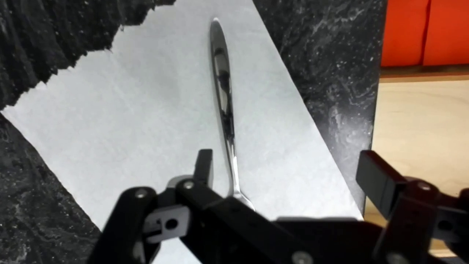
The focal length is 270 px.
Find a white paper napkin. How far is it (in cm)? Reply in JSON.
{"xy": [118, 122], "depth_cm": 20.0}
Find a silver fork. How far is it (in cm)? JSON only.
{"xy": [220, 62], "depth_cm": 19.0}
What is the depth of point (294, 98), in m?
0.198
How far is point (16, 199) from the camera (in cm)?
21.7
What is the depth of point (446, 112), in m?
0.362
